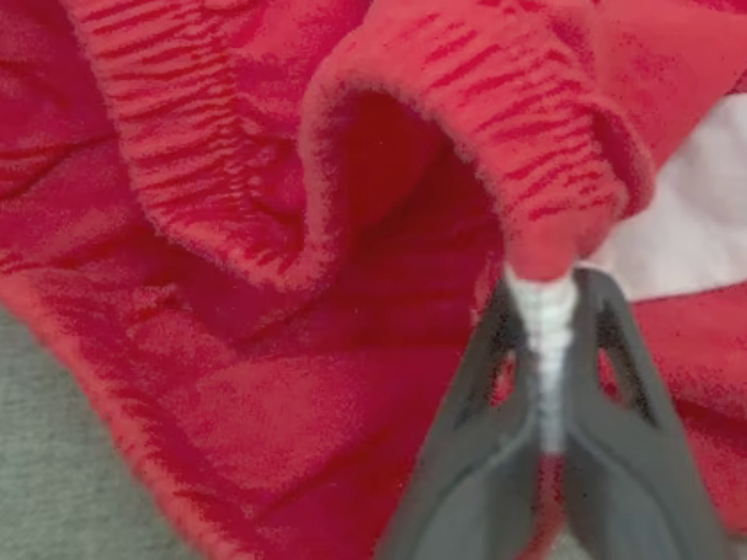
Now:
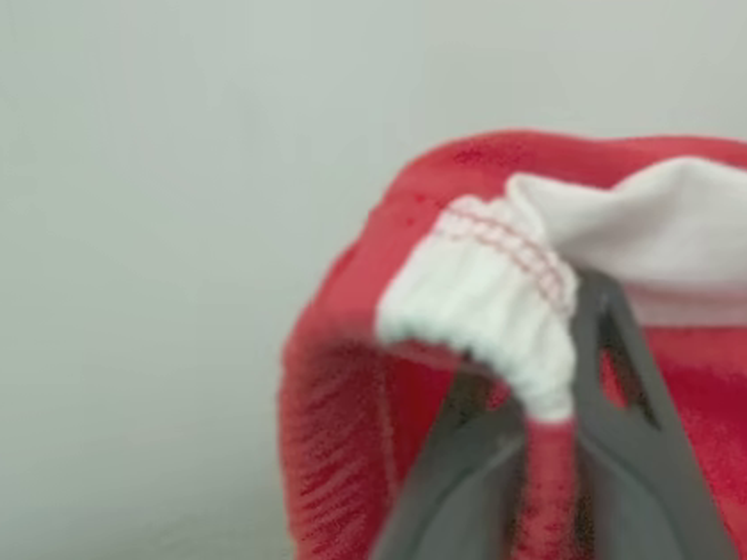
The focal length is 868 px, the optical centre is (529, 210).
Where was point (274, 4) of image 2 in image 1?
out of view
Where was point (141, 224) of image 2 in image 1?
out of view
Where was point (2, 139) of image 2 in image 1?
out of view
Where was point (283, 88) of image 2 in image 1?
out of view
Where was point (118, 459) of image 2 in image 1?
out of view
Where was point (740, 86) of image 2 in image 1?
out of view
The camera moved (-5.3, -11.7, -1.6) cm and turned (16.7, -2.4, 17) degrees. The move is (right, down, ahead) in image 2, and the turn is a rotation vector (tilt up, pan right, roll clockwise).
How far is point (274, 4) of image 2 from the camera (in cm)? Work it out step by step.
In image 1: out of view, so can't triangulate
Depth ≈ 43.9 cm
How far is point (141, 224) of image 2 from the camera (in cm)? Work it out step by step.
In image 1: out of view, so can't triangulate
Depth ≈ 44.4 cm
